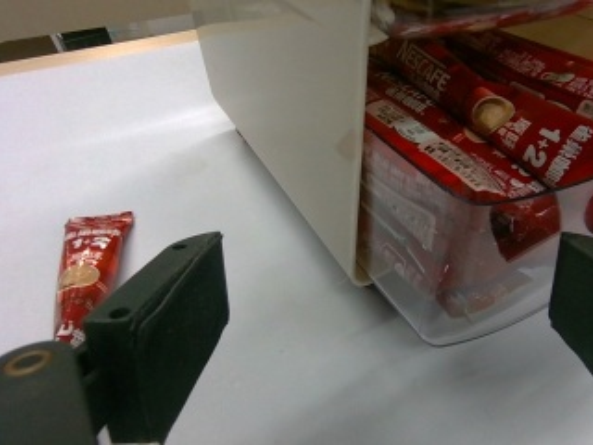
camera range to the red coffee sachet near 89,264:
15 centimetres
